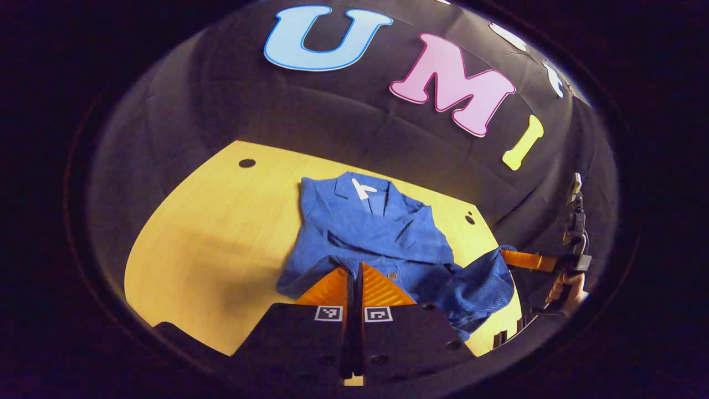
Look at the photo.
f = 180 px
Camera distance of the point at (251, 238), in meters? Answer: Depth: 0.304 m.
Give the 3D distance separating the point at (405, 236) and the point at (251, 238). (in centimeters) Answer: Somewhere around 33.6 cm.
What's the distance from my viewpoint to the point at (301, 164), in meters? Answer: Maybe 0.529 m.
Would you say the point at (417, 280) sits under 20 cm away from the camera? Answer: no
